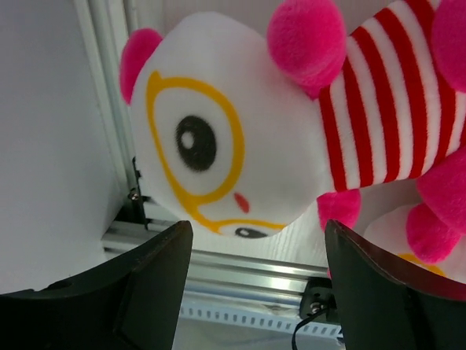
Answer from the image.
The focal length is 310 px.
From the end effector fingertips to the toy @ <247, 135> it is 4.9 cm.
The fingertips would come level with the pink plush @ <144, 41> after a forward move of 6.5 cm.
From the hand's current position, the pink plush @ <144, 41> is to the left.
